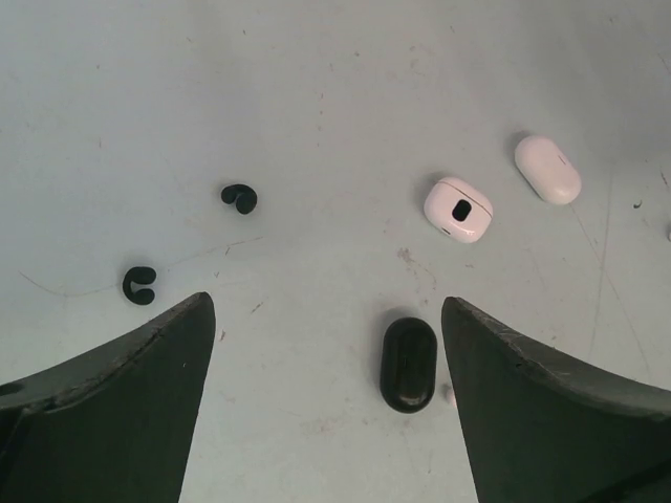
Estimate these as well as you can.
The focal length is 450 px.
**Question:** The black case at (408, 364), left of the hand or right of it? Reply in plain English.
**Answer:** I'd say right.

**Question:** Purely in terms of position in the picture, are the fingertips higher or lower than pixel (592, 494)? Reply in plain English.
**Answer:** The fingertips are higher in the picture.

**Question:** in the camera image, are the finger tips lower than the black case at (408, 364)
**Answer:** No.

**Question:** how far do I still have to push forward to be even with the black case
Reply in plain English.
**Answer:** Estimated 5.8 centimetres.

